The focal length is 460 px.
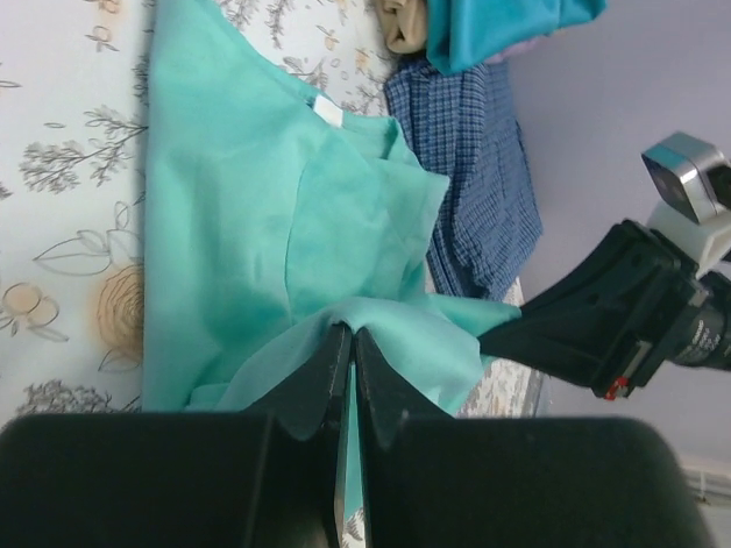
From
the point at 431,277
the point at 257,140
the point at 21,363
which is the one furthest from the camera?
the point at 431,277

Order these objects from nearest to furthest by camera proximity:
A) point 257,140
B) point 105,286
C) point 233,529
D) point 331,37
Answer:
point 233,529 → point 105,286 → point 257,140 → point 331,37

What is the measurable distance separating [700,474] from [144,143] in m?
0.922

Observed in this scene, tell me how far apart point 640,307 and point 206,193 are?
0.249 metres

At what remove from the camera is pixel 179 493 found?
29 millimetres

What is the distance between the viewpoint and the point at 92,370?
0.547ft

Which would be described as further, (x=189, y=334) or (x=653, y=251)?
(x=653, y=251)

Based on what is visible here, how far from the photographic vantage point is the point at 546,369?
30.9 centimetres

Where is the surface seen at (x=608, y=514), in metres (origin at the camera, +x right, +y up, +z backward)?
(0.015, -0.015, -0.029)

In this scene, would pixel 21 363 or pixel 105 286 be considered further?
pixel 105 286

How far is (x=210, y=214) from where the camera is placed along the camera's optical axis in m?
0.200

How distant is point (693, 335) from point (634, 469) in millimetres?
305

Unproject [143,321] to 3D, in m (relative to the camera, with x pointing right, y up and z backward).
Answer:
(-0.091, -0.020, -0.185)

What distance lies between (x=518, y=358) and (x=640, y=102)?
0.408m

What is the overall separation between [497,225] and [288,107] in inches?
13.22

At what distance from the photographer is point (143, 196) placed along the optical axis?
0.186 m

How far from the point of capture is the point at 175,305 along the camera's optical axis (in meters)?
0.187

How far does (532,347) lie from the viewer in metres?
0.306

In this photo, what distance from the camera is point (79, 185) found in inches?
6.48

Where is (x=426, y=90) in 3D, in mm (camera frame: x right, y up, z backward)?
(49, 147, -366)

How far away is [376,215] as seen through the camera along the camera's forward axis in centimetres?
29.1

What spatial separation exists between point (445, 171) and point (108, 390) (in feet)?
1.063

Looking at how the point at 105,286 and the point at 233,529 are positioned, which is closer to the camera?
the point at 233,529
